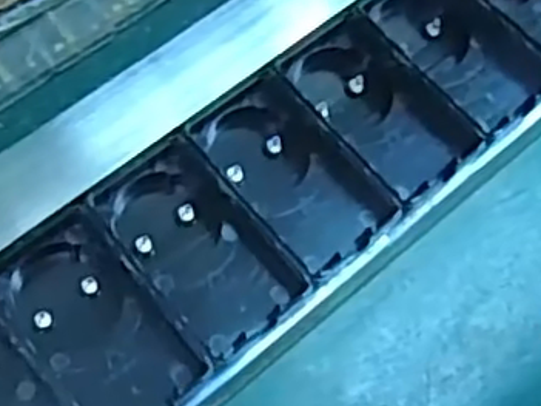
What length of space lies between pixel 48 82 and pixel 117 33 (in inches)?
1.53

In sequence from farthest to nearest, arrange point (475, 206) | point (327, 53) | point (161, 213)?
point (475, 206)
point (327, 53)
point (161, 213)

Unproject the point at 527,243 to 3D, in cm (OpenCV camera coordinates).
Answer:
(10.8, 1.7, 42.0)

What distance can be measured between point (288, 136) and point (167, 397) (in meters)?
0.104

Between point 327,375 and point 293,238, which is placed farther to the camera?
point 327,375

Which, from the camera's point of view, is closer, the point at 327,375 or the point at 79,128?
the point at 79,128

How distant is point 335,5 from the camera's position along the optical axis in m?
0.365

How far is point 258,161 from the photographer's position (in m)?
0.348

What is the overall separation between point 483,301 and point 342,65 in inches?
4.60

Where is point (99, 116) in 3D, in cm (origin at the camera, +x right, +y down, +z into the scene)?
(-6.3, -3.2, 34.6)

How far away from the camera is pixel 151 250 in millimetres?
326

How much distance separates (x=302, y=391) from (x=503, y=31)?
0.521 ft

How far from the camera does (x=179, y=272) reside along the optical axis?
328mm

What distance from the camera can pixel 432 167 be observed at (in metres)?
0.351

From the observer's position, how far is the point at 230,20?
36.0 cm

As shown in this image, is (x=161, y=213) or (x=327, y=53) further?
(x=327, y=53)

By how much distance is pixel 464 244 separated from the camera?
1.357 ft

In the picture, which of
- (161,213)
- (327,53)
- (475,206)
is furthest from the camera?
(475,206)

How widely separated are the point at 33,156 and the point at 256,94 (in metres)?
0.085

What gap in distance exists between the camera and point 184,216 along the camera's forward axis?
13.12 inches

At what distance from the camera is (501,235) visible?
41.9cm

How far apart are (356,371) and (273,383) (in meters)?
0.033

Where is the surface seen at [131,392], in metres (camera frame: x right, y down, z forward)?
(-0.044, 0.060, 0.298)
